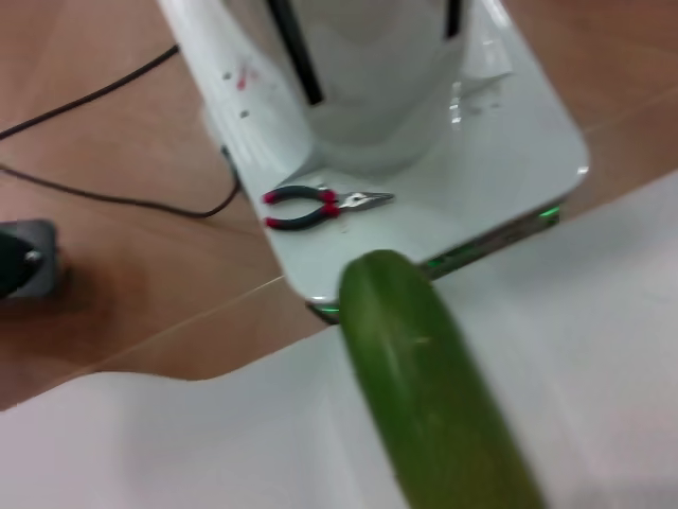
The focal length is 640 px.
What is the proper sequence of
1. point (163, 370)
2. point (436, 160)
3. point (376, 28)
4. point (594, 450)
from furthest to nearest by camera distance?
1. point (163, 370)
2. point (436, 160)
3. point (376, 28)
4. point (594, 450)

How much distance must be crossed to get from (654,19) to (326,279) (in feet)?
2.387

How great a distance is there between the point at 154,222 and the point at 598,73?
2.444 feet

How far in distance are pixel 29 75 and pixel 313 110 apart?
27.93 inches

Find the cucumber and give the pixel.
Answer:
[429,388]

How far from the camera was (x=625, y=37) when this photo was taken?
1046 millimetres

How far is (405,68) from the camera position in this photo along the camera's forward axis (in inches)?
22.97

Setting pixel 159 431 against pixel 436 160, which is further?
pixel 436 160

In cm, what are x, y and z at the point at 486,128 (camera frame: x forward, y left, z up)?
(75.5, -16.5, 15.0)

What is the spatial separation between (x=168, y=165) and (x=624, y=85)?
73.7 cm

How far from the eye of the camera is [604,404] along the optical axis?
9.22 inches

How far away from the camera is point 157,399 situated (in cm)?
24.8

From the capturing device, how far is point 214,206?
1007mm

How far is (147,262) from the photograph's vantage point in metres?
1.002

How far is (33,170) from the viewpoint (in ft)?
3.433

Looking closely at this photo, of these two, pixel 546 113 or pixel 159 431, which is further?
pixel 546 113

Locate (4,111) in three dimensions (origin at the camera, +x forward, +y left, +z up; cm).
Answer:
(108.5, 57.2, 24.3)

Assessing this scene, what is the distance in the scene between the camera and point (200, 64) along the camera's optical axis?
793 mm
